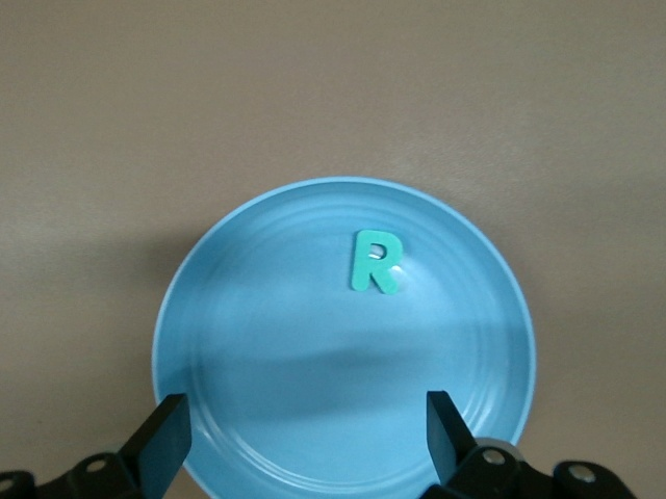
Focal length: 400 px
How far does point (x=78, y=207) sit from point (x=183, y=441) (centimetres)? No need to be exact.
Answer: 15 centimetres
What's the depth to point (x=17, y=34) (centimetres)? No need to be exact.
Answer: 22 centimetres
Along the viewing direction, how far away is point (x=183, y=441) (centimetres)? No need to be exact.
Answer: 14 centimetres
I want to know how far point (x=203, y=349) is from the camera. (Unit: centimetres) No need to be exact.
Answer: 22 centimetres
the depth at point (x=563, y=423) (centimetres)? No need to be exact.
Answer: 23 centimetres
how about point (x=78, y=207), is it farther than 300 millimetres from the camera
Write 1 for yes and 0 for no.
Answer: 0
